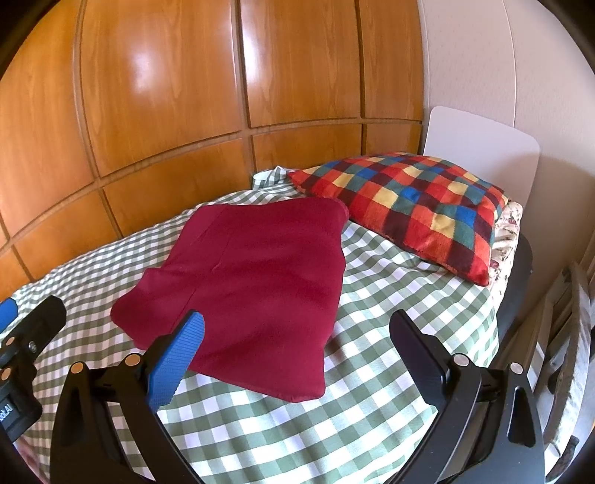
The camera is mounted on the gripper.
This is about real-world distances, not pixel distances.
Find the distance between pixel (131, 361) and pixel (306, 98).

Around 62 centimeters, point to point.

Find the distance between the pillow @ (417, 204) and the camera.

That's 31 centimeters.

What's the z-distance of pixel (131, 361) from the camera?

It's 6 centimeters away.

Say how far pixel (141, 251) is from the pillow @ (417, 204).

I'd say 48 centimeters.

